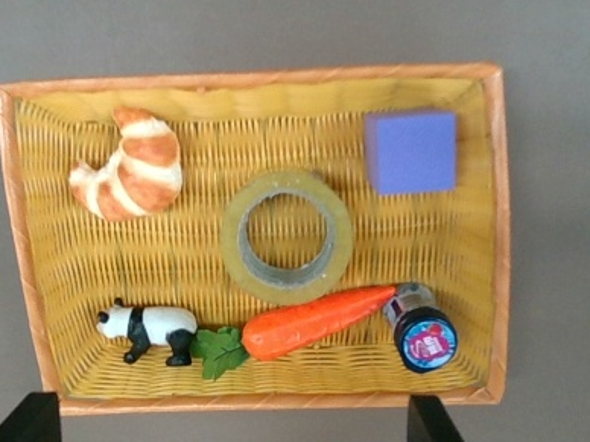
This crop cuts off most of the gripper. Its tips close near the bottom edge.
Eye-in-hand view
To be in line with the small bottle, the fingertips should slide 5 inches right.
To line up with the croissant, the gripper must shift left.
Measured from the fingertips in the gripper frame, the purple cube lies 5 inches right, 3 inches up and 12 inches forward.
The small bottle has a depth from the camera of 18 inches.
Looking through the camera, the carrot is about 20 inches away.
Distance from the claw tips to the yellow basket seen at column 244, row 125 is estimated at 15 inches.
